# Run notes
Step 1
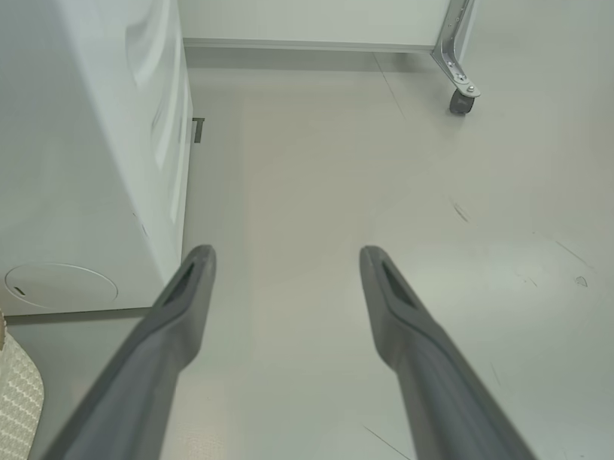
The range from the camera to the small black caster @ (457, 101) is 79 cm.
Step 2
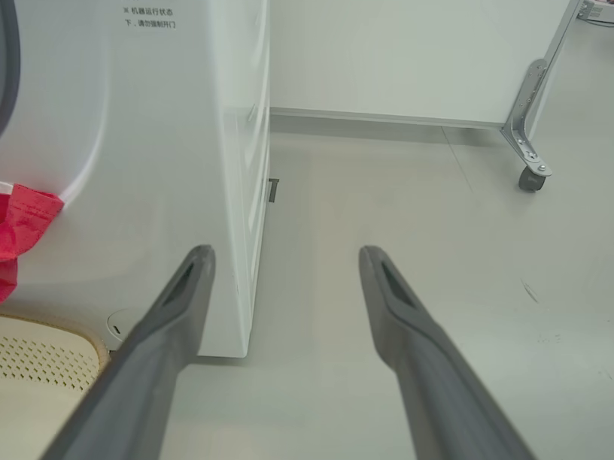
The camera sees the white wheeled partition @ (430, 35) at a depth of 74 cm.
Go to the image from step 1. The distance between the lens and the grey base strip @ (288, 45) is 78 cm.
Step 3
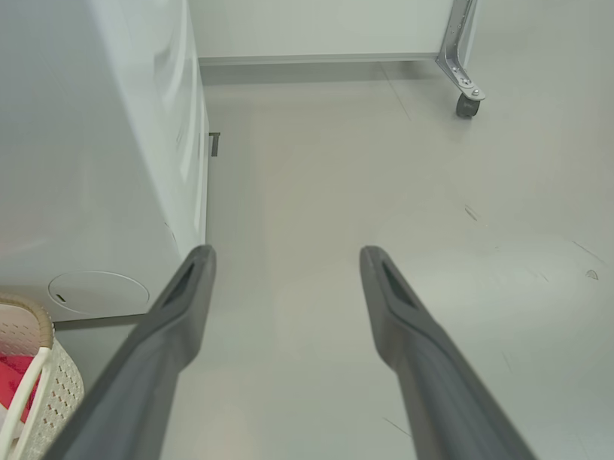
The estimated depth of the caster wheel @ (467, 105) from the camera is 81 cm.
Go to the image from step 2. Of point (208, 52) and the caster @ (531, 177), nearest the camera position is point (208, 52).
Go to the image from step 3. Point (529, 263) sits 58 cm from the camera.
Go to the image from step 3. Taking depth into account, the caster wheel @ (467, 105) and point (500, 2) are 83 cm apart.
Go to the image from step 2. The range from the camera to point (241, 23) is 27 cm.
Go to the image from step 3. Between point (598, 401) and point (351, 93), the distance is 70 cm.
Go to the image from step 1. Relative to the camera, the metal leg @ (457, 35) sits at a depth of 84 cm.
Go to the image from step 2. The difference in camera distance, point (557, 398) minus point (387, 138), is -44 cm.
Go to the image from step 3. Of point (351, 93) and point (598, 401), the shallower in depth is point (598, 401).
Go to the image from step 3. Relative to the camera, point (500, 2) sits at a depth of 134 cm.
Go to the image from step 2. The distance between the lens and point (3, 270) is 26 cm.
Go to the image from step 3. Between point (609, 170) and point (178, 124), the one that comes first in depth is point (178, 124).
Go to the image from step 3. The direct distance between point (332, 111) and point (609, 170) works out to 55 cm.
